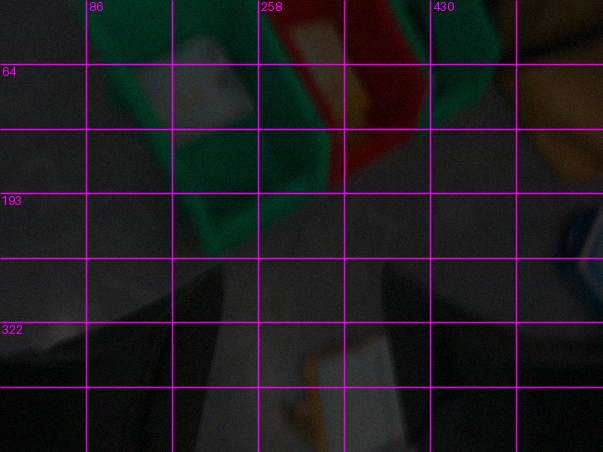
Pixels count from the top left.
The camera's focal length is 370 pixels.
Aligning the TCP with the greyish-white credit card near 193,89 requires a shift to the left.
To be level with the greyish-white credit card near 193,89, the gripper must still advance 8 inches.
